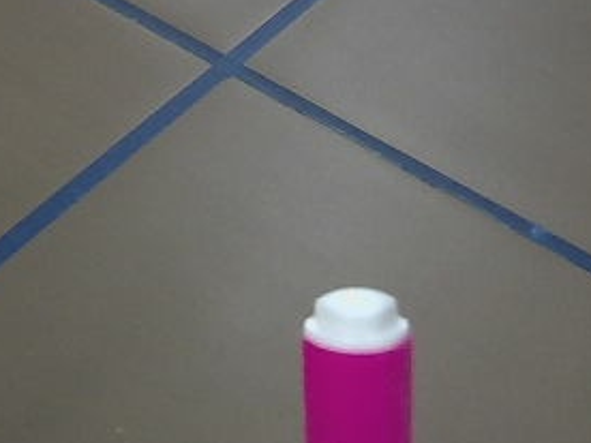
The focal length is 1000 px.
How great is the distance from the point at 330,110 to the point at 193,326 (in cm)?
13.9

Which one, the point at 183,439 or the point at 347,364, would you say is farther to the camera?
the point at 183,439

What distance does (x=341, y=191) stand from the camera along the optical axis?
0.440 metres

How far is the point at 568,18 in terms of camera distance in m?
0.541

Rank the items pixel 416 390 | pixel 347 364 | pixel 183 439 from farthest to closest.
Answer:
1. pixel 416 390
2. pixel 183 439
3. pixel 347 364

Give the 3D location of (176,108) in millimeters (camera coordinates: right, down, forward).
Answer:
(-55, -53, 461)

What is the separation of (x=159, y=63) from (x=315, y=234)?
0.125 m

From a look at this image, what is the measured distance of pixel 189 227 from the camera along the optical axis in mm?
416

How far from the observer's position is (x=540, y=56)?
20.34 inches

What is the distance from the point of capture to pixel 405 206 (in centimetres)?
43.8

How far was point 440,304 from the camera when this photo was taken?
406 mm

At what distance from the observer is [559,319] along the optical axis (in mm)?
409

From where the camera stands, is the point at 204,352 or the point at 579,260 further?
the point at 579,260

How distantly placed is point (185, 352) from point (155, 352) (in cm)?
1.1

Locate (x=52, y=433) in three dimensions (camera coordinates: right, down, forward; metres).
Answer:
(-0.085, 0.074, 0.350)

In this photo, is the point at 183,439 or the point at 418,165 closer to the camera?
the point at 183,439

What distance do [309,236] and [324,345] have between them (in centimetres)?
27.7

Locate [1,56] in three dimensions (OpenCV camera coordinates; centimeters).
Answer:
(-14.0, -7.8, 47.0)

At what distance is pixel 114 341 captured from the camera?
1.236 feet

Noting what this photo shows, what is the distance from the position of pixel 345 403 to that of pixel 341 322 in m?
0.012

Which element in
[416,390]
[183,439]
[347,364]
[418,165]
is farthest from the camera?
[418,165]

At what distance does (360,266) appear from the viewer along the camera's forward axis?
1.357 feet

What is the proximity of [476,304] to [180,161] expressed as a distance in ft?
0.466
